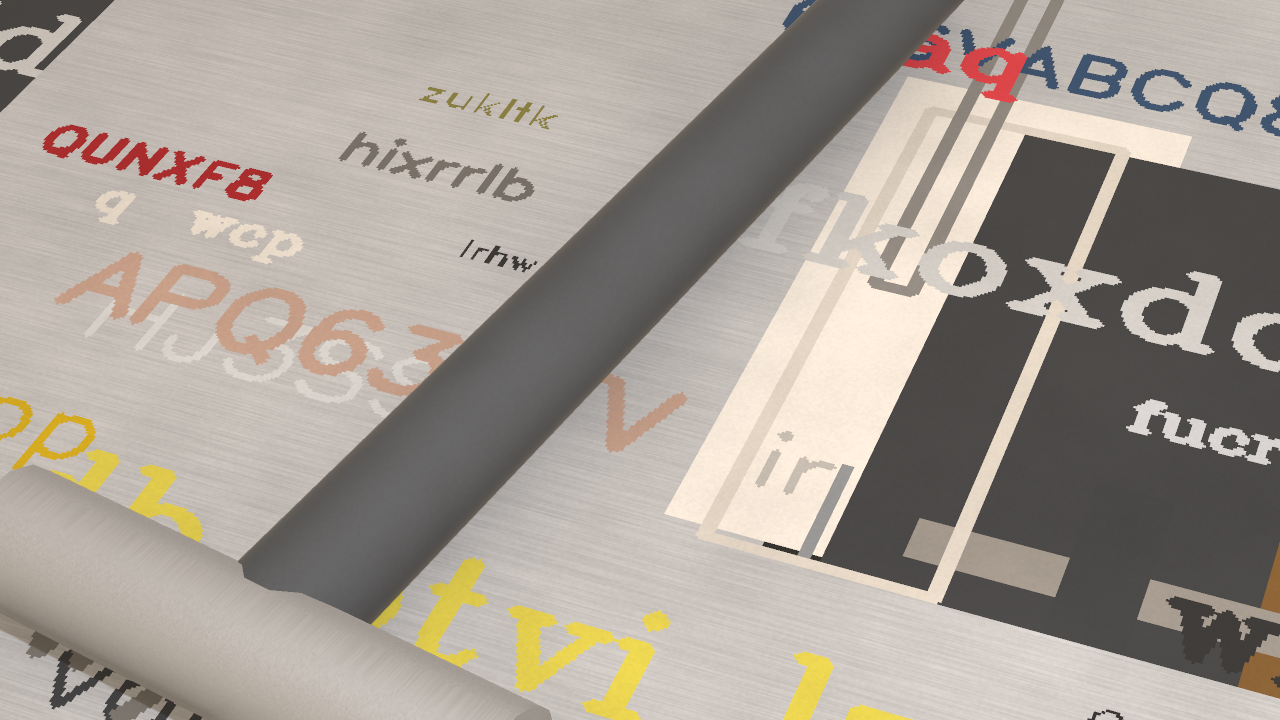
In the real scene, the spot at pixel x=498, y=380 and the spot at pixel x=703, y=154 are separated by 0.080 m, point to point.
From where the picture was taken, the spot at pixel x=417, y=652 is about 0.411 m away.
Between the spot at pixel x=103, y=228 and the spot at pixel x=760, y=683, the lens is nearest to the spot at pixel x=760, y=683.
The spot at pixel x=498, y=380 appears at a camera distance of 0.461 m.
